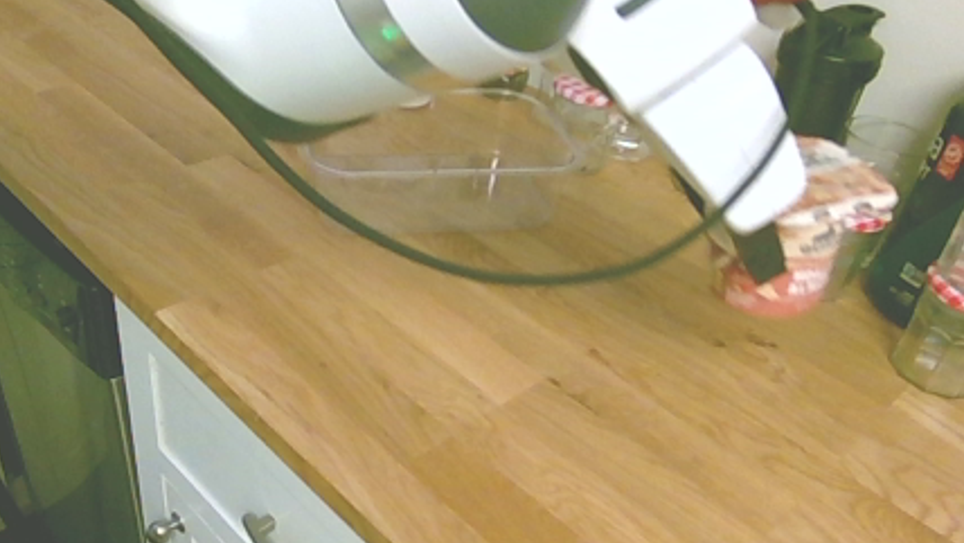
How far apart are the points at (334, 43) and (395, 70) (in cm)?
2.4
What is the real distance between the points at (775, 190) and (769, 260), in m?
0.116
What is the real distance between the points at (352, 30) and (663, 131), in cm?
13.7
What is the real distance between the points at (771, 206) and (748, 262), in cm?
10.4
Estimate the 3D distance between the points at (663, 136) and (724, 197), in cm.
3.9
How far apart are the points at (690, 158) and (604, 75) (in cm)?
5.0
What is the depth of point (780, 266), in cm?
49.0
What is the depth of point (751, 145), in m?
0.364
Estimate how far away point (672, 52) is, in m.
0.348
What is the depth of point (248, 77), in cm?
36.4
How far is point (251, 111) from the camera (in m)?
0.384
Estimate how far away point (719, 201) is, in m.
0.377
